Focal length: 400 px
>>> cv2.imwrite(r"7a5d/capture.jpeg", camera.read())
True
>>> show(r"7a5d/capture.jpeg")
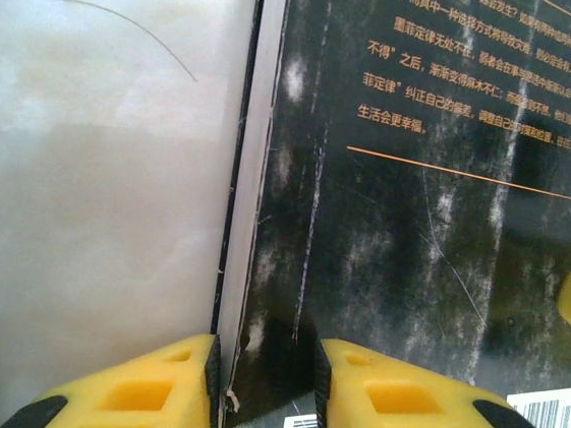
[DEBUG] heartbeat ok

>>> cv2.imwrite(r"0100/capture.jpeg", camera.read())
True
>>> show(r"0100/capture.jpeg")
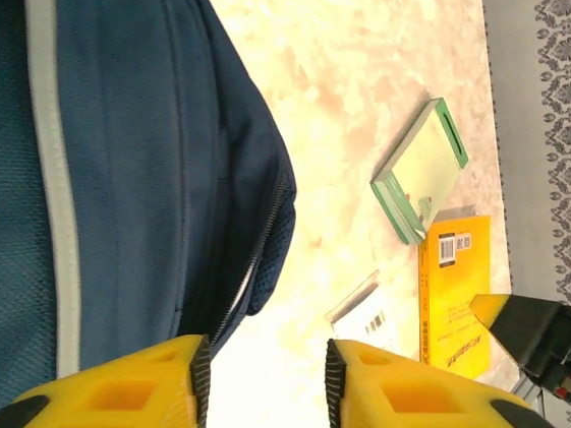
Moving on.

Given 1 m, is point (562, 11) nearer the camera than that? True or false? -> True
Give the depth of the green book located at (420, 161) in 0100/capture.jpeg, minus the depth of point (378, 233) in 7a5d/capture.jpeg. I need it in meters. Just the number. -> 0.338
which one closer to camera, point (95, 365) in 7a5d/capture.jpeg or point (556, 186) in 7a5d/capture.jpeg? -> point (95, 365) in 7a5d/capture.jpeg
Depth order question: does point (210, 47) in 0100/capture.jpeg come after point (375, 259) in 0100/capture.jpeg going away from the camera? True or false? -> False
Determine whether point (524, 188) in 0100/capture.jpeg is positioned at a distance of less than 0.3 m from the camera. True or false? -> False
